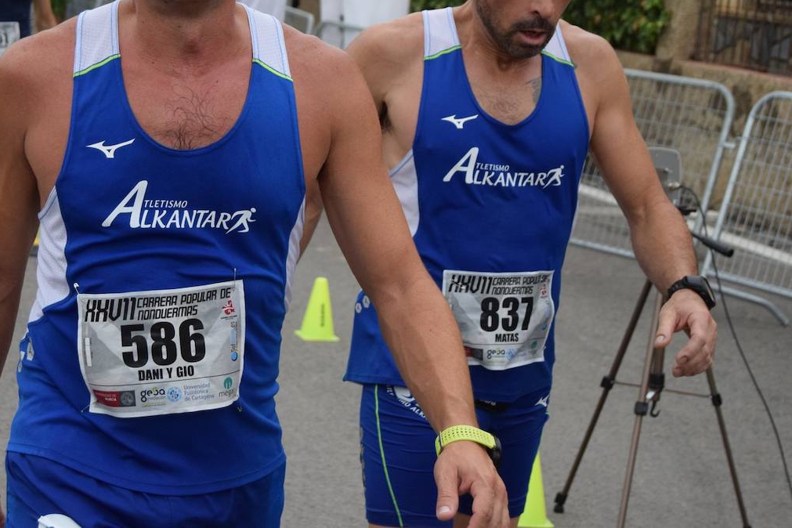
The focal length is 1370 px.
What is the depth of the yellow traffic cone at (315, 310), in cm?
712.1
